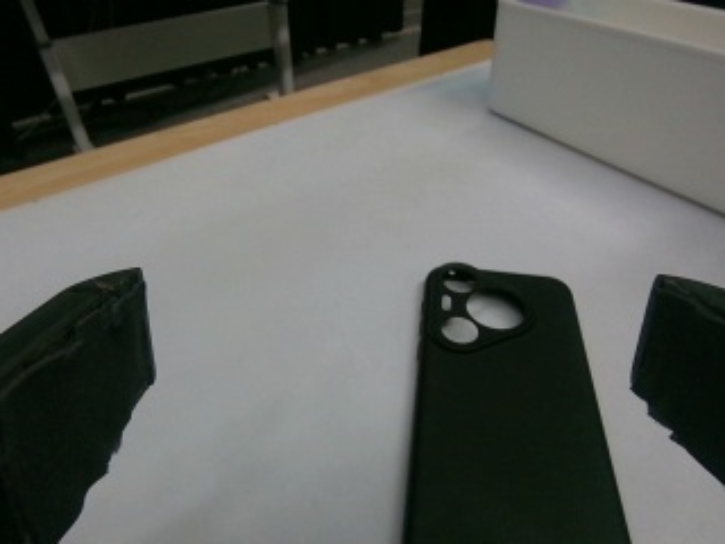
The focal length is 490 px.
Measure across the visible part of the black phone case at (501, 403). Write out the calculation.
True size ≈ 7.6 cm
Endpoints: (418, 403), (596, 403)
Apparent size = 596 − 418 = 178 px
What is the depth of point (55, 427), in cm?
6.4
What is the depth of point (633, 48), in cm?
32.2
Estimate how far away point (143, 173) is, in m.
0.37
